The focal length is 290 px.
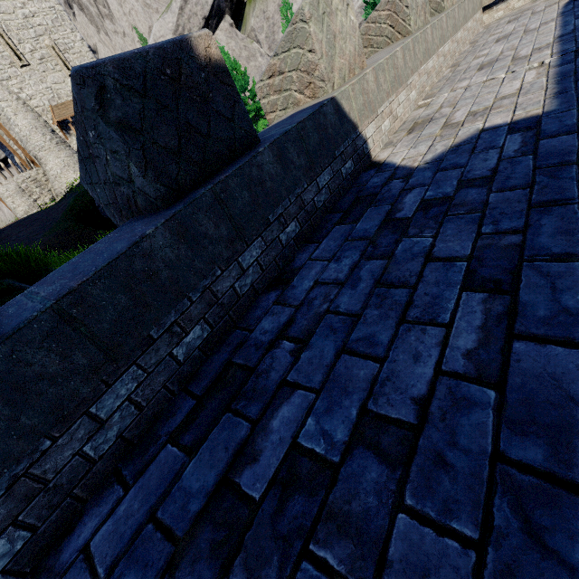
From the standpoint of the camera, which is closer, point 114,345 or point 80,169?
point 114,345

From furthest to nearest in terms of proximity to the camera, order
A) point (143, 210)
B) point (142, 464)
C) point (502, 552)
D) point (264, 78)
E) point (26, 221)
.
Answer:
point (26, 221)
point (264, 78)
point (143, 210)
point (142, 464)
point (502, 552)

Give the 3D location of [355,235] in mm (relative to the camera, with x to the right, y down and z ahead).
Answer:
(657, -539, 2900)

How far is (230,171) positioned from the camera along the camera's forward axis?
2453mm

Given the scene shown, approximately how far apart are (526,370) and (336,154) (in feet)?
10.3

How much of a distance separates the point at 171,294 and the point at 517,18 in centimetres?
1279

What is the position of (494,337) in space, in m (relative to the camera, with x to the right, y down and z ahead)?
(1.08, 0.26, 1.53)

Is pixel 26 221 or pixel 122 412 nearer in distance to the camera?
pixel 122 412

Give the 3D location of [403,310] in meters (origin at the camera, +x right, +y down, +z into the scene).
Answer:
(0.76, 0.14, 1.93)

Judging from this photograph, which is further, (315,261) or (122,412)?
(315,261)

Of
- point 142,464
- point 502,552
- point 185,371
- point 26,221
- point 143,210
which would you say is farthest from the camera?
point 26,221

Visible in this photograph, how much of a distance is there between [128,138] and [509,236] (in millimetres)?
2797

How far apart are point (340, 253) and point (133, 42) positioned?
6459 cm

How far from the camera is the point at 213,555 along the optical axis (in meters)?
1.31

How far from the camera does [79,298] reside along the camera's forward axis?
1.69m

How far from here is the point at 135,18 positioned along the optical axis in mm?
45938

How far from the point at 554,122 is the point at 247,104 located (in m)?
38.2

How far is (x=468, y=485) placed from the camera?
1.11 metres

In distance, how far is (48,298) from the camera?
1.71 m

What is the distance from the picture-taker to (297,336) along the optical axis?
2164mm

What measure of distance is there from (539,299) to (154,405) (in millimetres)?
2506

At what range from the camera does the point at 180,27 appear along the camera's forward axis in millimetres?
33406

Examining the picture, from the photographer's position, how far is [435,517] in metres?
1.09
